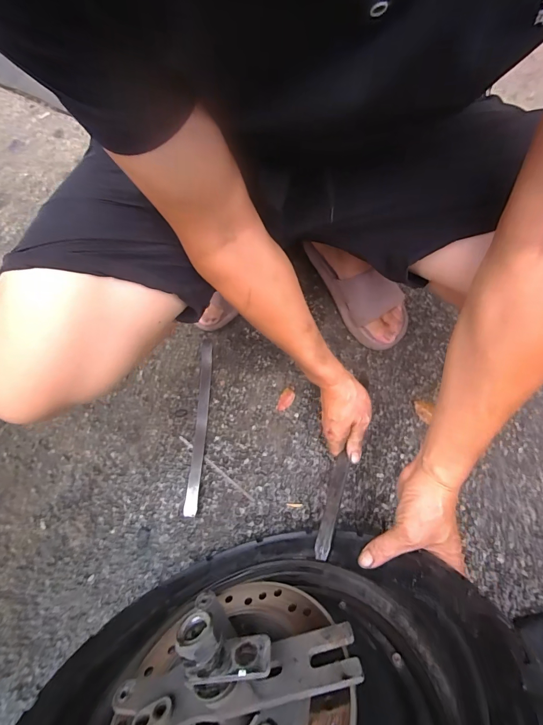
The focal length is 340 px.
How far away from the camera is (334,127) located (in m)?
0.241

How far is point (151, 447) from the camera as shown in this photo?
1.842ft

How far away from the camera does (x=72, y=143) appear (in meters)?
0.834

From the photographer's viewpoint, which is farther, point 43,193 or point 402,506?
point 43,193

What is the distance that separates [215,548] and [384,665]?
0.930 ft

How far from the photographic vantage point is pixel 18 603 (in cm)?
49.4

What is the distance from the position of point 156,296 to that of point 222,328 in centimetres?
27.2

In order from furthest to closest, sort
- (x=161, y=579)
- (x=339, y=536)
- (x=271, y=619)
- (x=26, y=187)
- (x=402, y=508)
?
(x=26, y=187) → (x=161, y=579) → (x=339, y=536) → (x=402, y=508) → (x=271, y=619)

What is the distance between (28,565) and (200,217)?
565 millimetres

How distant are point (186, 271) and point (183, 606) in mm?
381

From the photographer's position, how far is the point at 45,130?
2.796 feet

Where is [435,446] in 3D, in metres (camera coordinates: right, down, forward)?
(0.163, 0.083, 0.339)

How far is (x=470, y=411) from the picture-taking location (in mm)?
303

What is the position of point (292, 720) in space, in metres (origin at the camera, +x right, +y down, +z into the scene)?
(0.014, 0.239, 0.228)

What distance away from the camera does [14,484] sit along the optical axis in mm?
553

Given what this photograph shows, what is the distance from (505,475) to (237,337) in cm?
47.8

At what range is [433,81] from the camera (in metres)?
0.186

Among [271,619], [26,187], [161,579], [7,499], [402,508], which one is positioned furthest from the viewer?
[26,187]

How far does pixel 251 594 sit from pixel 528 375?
312mm

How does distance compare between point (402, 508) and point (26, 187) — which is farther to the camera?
point (26, 187)

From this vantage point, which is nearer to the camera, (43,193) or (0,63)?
(43,193)

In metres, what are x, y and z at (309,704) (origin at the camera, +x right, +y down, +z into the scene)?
(0.026, 0.233, 0.232)

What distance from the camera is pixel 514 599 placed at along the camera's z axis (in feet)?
1.519
